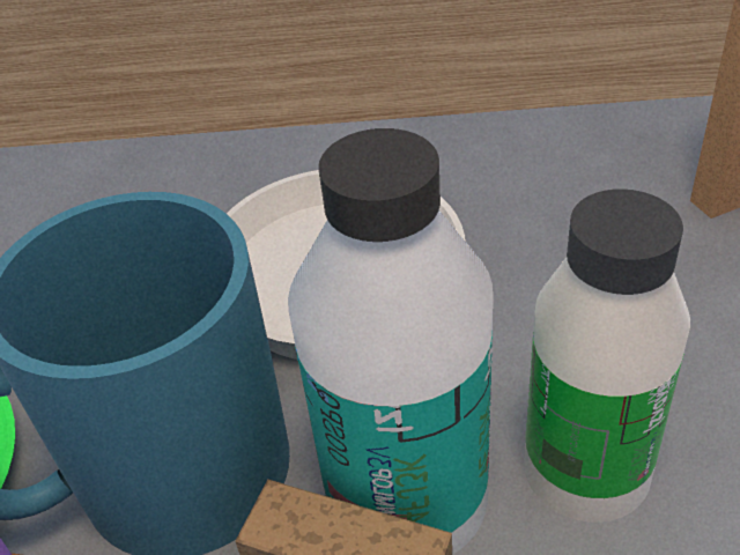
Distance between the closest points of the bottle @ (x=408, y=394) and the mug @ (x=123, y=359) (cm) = 1.5
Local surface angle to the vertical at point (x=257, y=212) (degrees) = 22
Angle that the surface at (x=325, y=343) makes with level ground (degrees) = 61
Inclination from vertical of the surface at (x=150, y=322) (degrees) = 1
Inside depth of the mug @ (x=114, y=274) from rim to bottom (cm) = 9.7
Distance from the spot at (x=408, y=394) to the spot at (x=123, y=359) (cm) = 14.5
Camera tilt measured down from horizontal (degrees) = 43
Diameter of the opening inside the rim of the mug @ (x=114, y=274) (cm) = 7.3
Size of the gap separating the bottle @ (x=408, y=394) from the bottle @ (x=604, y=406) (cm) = 1.5
